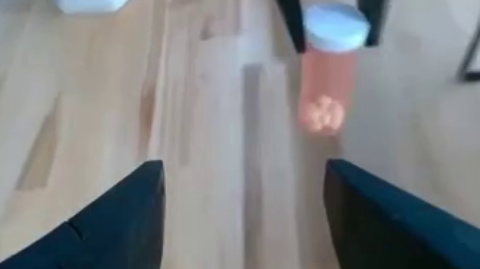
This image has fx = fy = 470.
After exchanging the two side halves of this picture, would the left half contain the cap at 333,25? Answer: Yes.
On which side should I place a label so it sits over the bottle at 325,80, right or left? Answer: Right.
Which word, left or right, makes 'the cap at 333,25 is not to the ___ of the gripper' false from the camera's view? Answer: Right.
